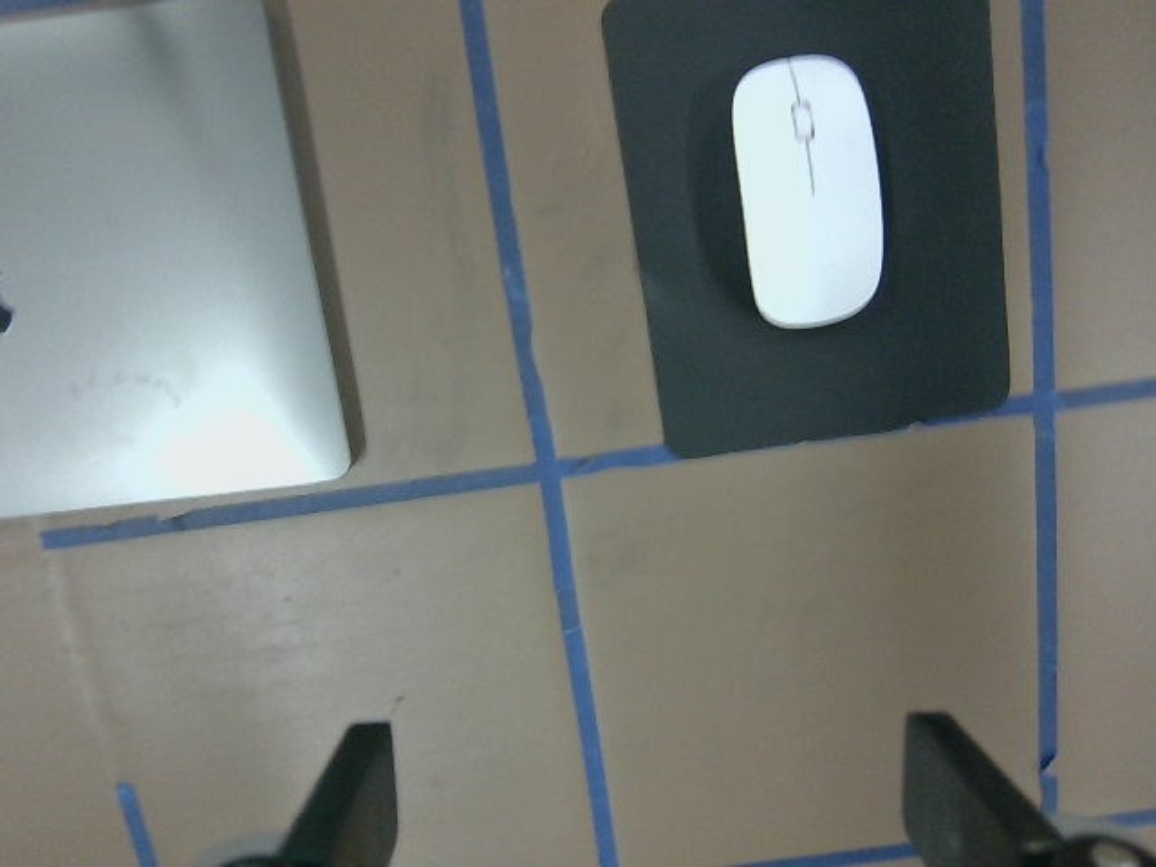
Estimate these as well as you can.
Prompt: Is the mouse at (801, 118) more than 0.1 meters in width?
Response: No

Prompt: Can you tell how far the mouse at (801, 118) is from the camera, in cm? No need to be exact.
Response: Estimated at 35 centimeters.

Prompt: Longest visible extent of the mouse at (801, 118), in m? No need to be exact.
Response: Estimated 0.11 meters.

